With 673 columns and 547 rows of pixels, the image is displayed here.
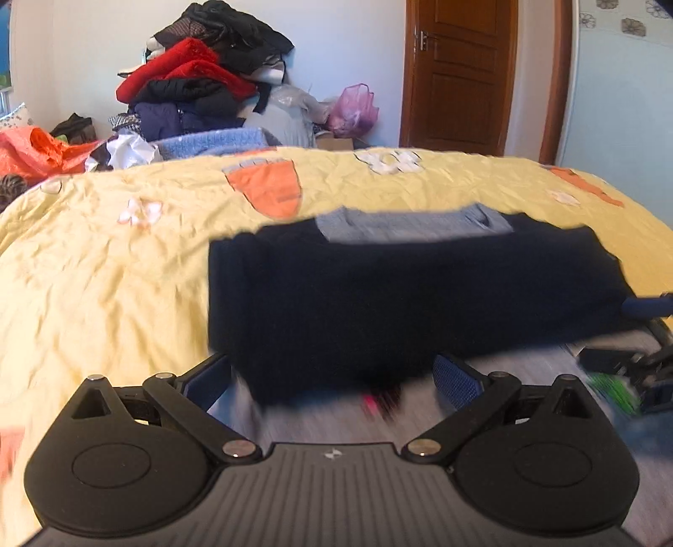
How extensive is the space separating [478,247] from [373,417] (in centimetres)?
16.7

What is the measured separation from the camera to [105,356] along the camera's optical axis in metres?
0.162

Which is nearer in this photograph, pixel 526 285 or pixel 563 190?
pixel 526 285

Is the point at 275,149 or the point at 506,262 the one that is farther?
the point at 275,149

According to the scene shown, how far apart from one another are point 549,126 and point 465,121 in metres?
1.093

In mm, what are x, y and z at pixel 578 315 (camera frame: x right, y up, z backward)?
(188, -27, -185)

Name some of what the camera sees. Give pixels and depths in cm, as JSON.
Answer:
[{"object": "bed", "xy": [105, 261], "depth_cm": 23.6}, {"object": "dark garment", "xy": [400, 290], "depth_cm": 19.2}]

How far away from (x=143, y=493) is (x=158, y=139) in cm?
140.9

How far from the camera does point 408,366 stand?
0.511ft

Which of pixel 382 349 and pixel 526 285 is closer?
pixel 382 349

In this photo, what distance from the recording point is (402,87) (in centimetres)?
181.3

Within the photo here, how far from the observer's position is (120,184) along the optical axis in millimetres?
369

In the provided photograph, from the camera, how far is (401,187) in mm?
351

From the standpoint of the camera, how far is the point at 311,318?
174mm

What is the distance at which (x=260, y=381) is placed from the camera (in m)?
0.146

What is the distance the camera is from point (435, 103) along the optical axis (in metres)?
1.841

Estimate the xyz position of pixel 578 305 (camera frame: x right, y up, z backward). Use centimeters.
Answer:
(19.0, -1.9, -18.8)

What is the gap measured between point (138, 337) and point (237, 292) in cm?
7.6
